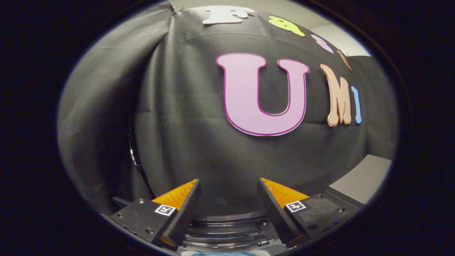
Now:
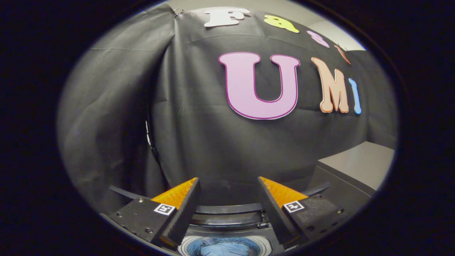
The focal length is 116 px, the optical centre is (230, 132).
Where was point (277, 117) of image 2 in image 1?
[282, 133]
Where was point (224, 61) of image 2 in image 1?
[222, 63]
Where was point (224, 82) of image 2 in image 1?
[221, 89]
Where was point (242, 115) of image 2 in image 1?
[242, 130]
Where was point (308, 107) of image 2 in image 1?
[314, 120]
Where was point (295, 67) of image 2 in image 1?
[305, 74]
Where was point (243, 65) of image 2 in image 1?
[245, 69]
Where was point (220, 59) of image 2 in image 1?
[218, 60]
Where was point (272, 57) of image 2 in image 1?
[279, 62]
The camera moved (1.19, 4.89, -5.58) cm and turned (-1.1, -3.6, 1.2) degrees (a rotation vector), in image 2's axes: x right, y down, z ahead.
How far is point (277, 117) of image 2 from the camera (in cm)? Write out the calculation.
In image 1: (282, 133)
Lens distortion: small
Corrected for the turn = (282, 133) rotated by (1.1, 3.6, -1.2) degrees = (291, 130)
Shift in x = 291 − 277 = 14 px
Pixels from centre = 291 − 230 = 61 px
Depth = (focal length × move right − pixels from centre × move ahead) / shift = (116 × 1.19 − 61 × (-5.58)) / 14 = (138.04 − (-340.38)) / 14 = 478.42 / 14 = 34.2 cm
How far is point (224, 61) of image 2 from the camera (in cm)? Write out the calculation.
In image 1: (222, 63)
Lens distortion: too large to triangulate
Depth by eye ≈ 32.0 cm
